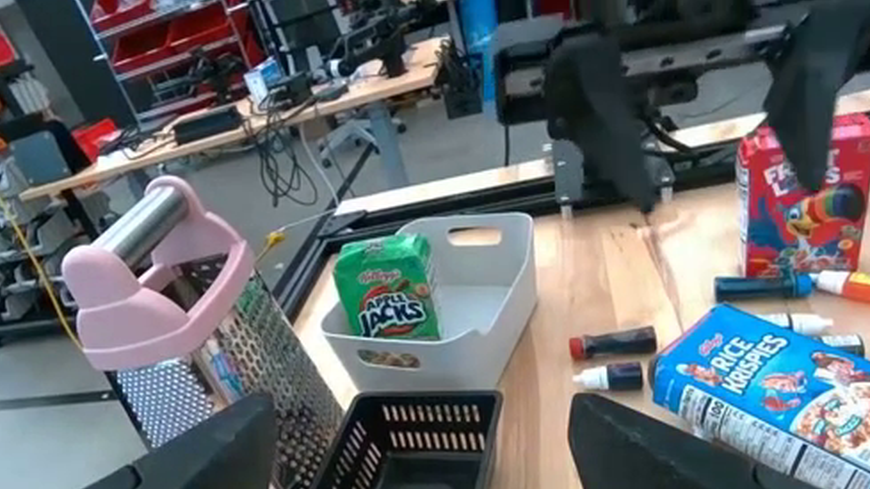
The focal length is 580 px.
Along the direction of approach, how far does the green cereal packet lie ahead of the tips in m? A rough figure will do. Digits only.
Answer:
0.35
